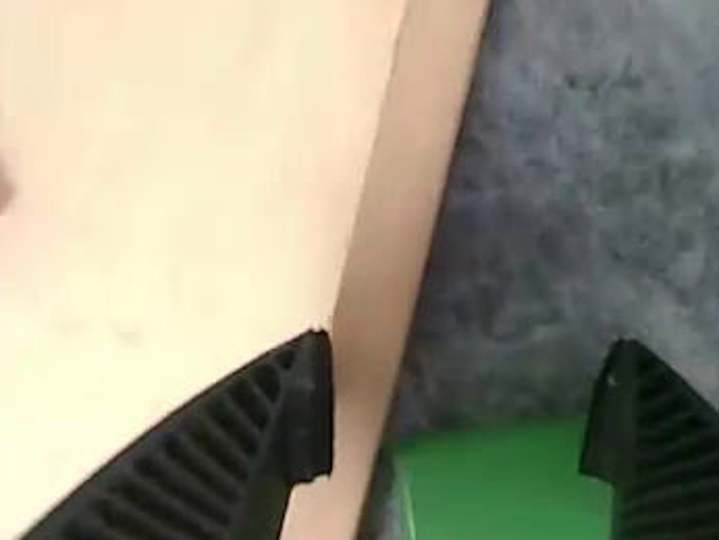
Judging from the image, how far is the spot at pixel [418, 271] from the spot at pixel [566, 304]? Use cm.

About 2.1 cm

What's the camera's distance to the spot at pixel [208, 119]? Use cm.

About 13.0 cm

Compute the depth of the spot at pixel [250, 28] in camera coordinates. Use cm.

About 12.7 cm

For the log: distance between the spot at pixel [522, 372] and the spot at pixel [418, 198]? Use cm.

About 2.9 cm

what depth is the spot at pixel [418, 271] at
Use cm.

About 12.6 cm

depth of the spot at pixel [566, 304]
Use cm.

About 12.8 cm

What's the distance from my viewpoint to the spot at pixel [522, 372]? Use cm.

About 13.0 cm

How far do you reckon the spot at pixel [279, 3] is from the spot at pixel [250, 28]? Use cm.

About 0.5 cm

